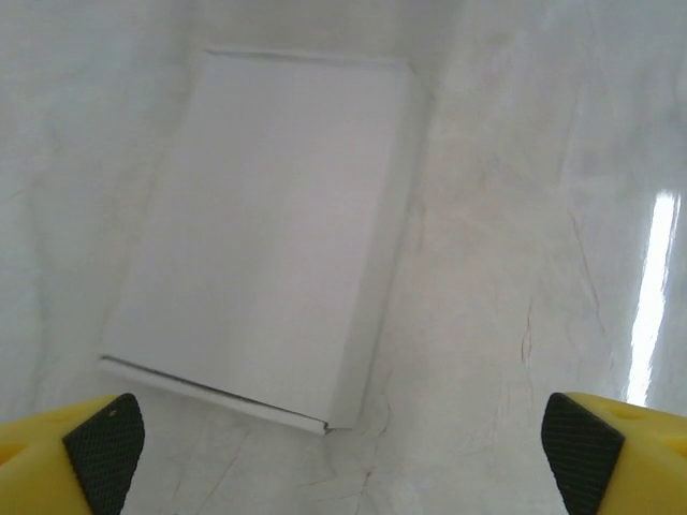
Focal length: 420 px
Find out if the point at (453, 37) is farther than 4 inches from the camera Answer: Yes.
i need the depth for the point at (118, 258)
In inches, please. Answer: 10.7 inches.
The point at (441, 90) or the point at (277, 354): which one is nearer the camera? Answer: The point at (277, 354).
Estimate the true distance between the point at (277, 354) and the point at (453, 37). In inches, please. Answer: 8.7 inches.
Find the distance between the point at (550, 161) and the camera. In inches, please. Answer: 9.1 inches.
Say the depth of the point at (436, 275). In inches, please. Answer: 9.0 inches.
